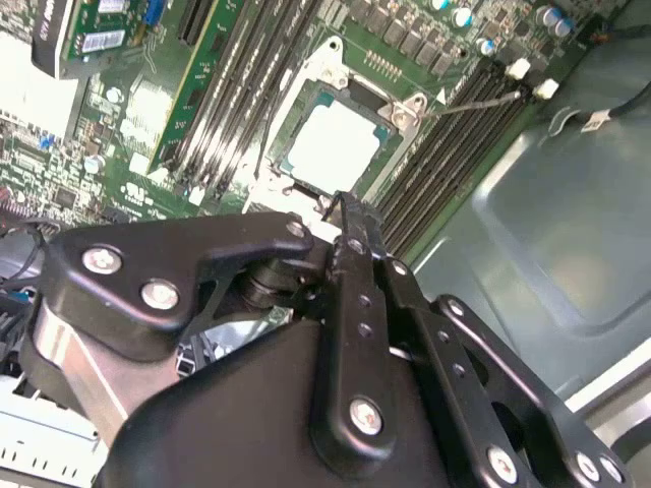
depth reading for pixel [459, 185] (centimetres) = 24.9
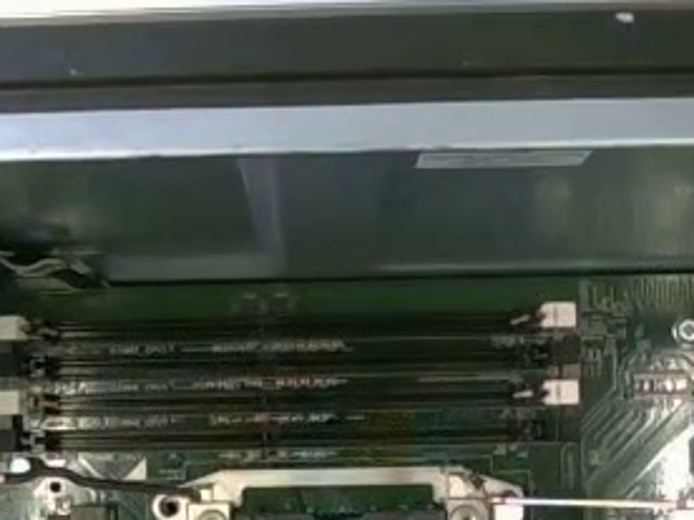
depth reading for pixel [8, 433] (centimetres) = 25.6
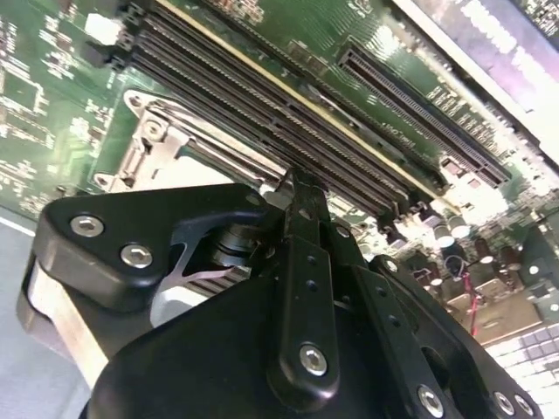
depth reading for pixel [334, 37] (centimetres) = 12.4
